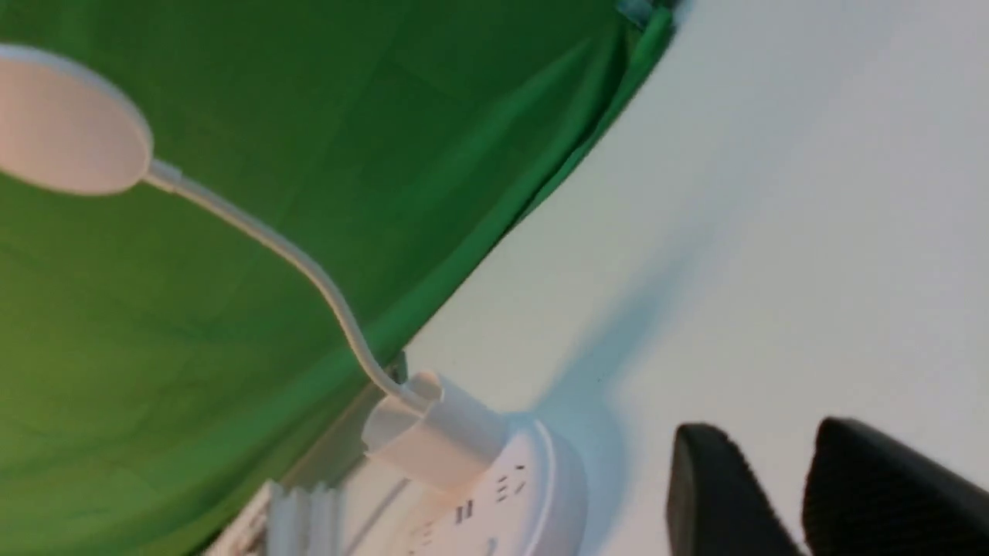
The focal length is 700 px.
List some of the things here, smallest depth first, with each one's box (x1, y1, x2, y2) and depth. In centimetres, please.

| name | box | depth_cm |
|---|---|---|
| white desk lamp | [0, 45, 586, 556] | 38.0 |
| green curtain | [0, 0, 671, 556] | 66.3 |

